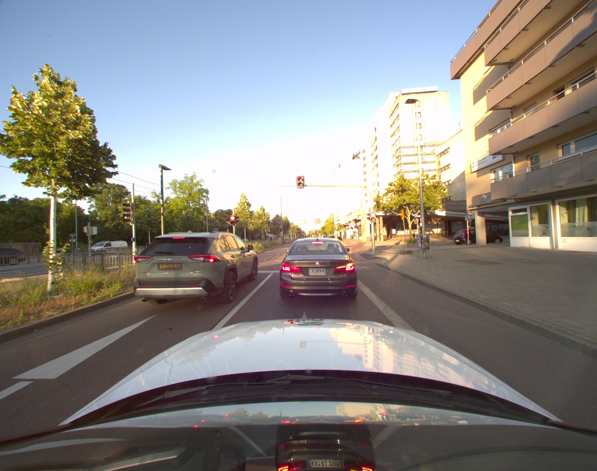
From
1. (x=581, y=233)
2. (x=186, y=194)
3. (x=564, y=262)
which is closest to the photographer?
(x=564, y=262)

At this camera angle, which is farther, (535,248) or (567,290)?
(535,248)

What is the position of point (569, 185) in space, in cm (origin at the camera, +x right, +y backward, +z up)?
(1210, -1014, 220)

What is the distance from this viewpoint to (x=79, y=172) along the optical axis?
22.7 ft

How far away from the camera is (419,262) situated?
10323 millimetres

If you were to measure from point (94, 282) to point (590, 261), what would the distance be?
15.6m

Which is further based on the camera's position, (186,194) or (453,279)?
(186,194)

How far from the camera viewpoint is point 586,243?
34.7 feet

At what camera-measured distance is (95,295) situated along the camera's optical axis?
5559mm

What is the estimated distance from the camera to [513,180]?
12247mm

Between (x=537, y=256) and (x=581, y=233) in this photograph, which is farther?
(x=581, y=233)

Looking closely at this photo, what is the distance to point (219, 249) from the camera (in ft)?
16.2

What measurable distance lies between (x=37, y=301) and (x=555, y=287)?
1151cm

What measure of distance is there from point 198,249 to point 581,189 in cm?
1651

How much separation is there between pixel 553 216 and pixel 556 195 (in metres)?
1.11

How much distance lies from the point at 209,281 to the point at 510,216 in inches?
730

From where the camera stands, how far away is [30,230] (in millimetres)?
33487

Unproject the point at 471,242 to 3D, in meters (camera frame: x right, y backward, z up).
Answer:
(15.70, -20.80, -0.75)

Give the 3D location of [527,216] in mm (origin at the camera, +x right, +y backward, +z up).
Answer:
(13575, -13487, 1053)

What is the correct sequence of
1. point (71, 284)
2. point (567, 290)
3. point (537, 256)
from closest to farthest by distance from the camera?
point (567, 290) → point (71, 284) → point (537, 256)

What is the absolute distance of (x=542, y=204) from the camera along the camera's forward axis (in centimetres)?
1269

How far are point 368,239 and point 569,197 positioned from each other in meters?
29.9

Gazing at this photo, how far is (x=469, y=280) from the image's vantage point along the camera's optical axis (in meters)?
6.28
